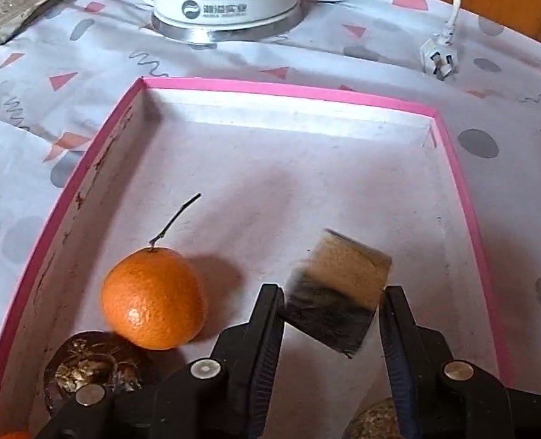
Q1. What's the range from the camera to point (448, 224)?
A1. Approximately 183 mm

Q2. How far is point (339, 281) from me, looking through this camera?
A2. Approximately 106 mm

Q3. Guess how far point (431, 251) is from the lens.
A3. Approximately 183 mm

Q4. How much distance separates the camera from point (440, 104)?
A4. Approximately 248 mm

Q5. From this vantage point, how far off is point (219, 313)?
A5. Approximately 161 mm

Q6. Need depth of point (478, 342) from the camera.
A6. Approximately 137 mm

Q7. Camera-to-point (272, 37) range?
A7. Approximately 326 mm

